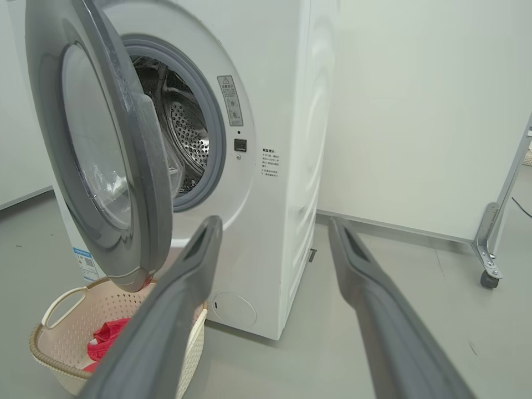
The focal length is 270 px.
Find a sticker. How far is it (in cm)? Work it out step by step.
Pixel: (226, 81)
Endpoints: (224, 76), (237, 125)
Size in the image = √((237 − 224)² + (125 − 76)²) = 51 px
Physical size ≈ 7.5 cm
Depth = focal length × physical size / size in the image = 270 × 7.5 / 51 = 39.7 cm
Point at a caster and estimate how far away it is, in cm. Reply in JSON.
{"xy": [489, 281], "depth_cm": 78.1}
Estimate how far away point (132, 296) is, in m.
0.592
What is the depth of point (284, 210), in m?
0.449
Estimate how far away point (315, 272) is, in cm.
84.8
